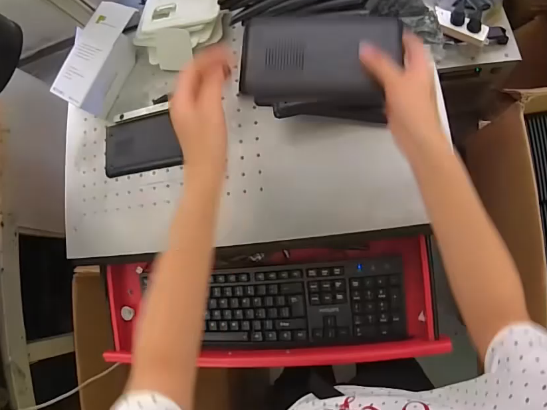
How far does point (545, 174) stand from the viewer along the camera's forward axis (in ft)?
2.106

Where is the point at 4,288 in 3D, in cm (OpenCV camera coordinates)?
(-67.9, 21.2, 85.0)

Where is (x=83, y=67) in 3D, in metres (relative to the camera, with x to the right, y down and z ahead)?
(-0.319, -0.228, 0.602)

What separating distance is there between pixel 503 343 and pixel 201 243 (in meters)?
0.284

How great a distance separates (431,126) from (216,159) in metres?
0.194

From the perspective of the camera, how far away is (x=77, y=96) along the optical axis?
59.6cm

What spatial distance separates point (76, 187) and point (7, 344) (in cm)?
52.4

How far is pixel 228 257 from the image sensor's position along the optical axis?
0.649 metres

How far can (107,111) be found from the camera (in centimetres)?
66.8

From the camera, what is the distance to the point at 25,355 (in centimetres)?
85.9

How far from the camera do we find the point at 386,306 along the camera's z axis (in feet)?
1.898

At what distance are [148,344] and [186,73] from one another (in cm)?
25.4

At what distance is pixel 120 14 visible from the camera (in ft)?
1.966

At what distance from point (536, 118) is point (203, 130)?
2.075ft

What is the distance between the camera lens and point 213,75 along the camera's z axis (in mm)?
357

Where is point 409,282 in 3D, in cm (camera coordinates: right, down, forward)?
(20.9, 12.0, 59.8)

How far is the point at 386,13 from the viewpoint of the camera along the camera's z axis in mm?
518

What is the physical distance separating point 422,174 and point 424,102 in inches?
2.60
